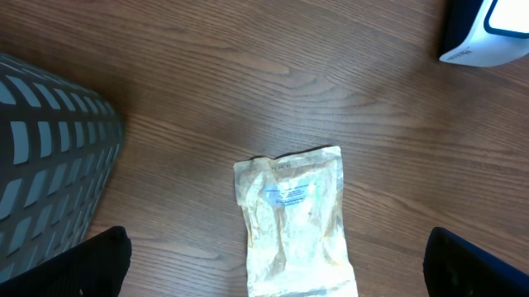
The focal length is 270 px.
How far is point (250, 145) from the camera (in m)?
0.374
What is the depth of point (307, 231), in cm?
36.9
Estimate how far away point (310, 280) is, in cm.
38.8
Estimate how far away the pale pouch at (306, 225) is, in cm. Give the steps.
Actual span: about 13.6 cm
Opposite edges: (248, 232), (342, 221)
Apparent span = sqrt((342 - 248)^2 + (232 - 221)^2) = 95 px
Depth = focal length * actual span / apparent span = 270 * 13.6 / 95 = 38.7 cm
